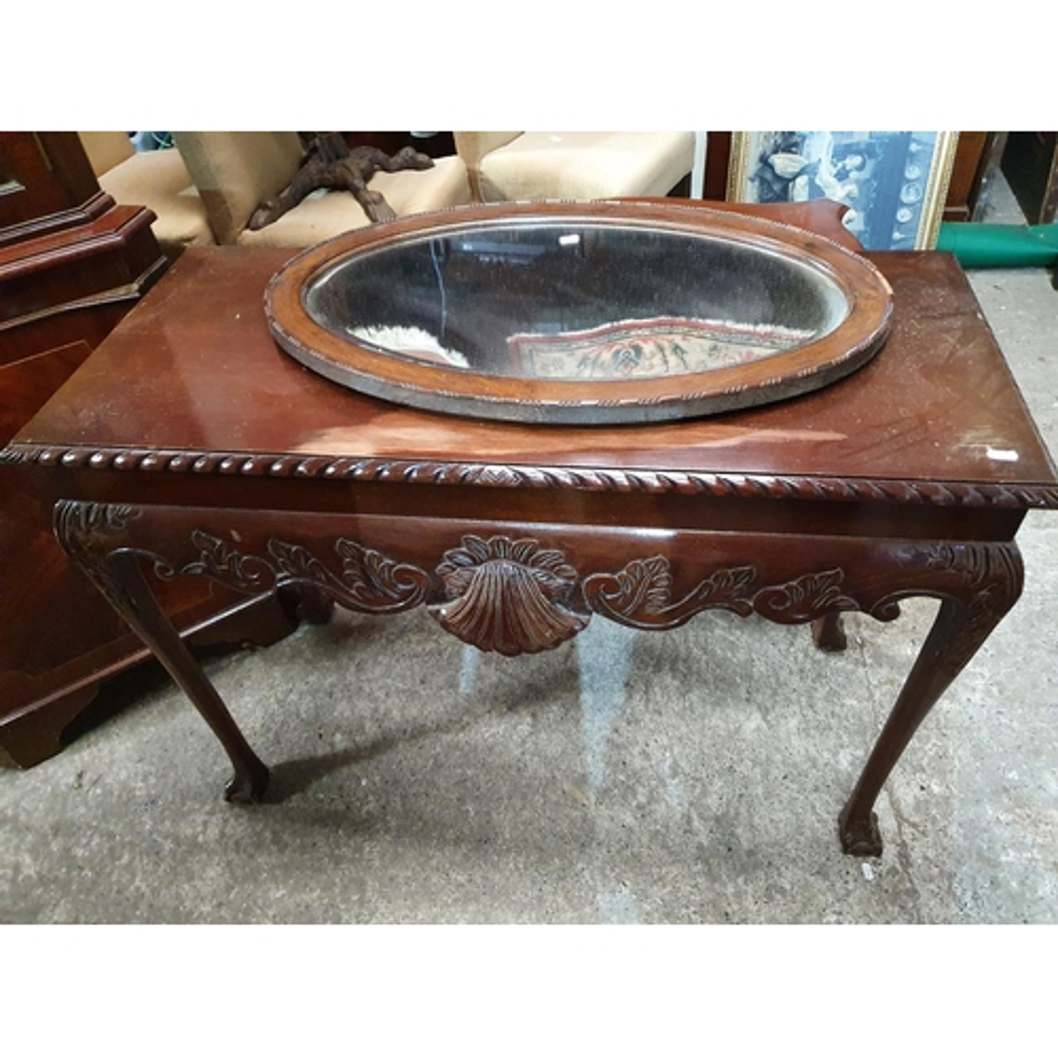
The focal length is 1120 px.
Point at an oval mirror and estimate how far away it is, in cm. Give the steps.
Position in the image: (578, 309)
Edges: (269, 309), (887, 314)
Apparent span = sqrt((887 - 269)**2 + (314 - 309)**2) = 618 px
True span ~ 87.4 cm
Distance = focal length * true span / apparent span = 1120 * 87.4 / 618 = 158.4 cm
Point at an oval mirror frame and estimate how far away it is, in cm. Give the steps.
Position in the image: (578, 392)
Edges: (269, 329), (887, 324)
Apparent span = sqrt((887 - 269)**2 + (329 - 324)**2) = 618 px
True span ~ 73.3 cm
Distance = focal length * true span / apparent span = 1120 * 73.3 / 618 = 132.8 cm
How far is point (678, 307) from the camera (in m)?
1.610
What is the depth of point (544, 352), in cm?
161.1
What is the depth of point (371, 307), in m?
1.569
